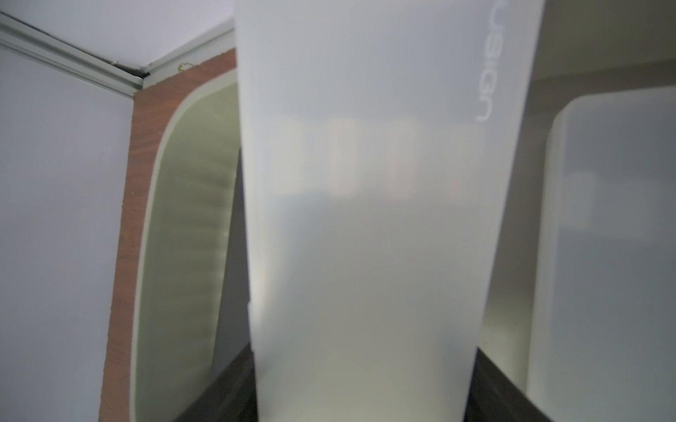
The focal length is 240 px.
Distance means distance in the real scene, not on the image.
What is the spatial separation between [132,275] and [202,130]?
29.1 cm

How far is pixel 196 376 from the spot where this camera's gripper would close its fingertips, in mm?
178

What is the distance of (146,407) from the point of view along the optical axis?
0.171m

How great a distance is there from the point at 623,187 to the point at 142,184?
19.11 inches

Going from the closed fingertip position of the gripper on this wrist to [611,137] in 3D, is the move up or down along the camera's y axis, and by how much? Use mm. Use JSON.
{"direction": "up", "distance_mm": 77}

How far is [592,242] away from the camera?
0.295 ft

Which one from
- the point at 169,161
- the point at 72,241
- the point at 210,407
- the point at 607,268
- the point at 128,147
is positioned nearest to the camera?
the point at 210,407

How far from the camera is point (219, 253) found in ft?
0.717

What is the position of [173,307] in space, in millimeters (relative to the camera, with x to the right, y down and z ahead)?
(-139, 72, 191)

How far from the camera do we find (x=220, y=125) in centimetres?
17.8

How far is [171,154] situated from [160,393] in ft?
0.552

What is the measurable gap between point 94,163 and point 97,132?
46 mm

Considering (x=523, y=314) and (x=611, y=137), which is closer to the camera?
(x=611, y=137)

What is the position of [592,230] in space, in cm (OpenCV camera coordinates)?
(9.4, 0.7, 9.0)

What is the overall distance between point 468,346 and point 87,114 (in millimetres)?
562

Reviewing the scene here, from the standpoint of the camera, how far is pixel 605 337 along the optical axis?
0.086 m

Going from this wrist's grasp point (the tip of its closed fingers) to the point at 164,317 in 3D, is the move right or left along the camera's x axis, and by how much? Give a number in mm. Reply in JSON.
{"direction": "left", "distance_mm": 143}

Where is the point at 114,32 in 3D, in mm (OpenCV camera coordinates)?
(-295, -213, 301)

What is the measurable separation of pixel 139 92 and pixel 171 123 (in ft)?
1.062

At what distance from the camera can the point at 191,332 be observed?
19.9 centimetres

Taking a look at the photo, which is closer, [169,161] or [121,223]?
[169,161]

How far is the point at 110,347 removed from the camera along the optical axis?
35.5cm

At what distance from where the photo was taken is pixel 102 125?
1.259ft

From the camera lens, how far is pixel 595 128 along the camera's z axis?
93 millimetres

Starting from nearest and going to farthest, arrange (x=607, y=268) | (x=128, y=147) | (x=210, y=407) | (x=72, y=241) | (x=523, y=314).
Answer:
(x=210, y=407) → (x=607, y=268) → (x=523, y=314) → (x=72, y=241) → (x=128, y=147)

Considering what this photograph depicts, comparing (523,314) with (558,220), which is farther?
(523,314)

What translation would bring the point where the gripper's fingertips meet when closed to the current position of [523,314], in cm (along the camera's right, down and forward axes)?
(8.7, -0.3, 2.1)
